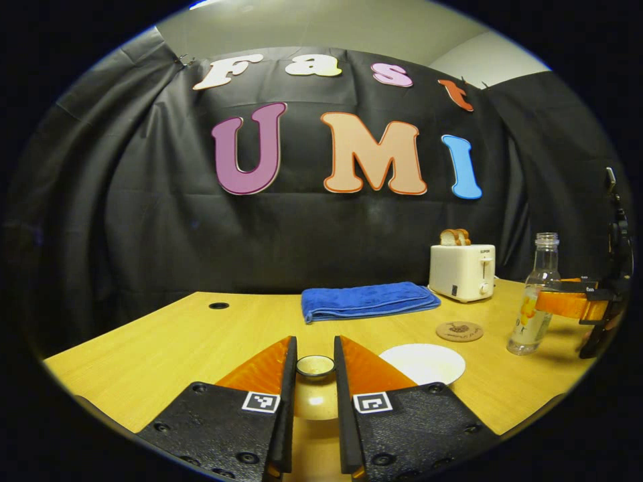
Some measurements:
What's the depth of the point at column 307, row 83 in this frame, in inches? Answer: 24.3
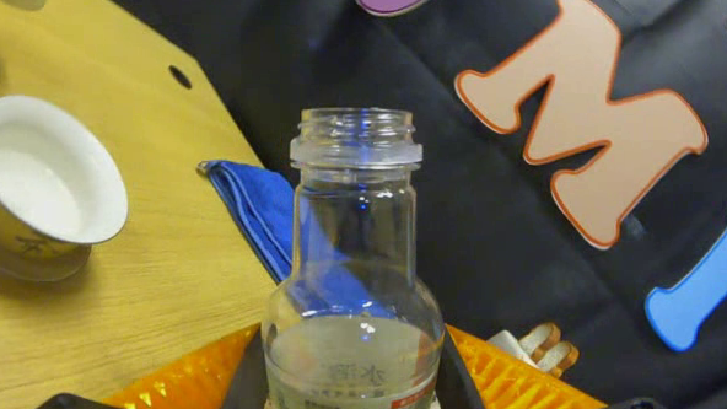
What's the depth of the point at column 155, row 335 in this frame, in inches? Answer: 8.4
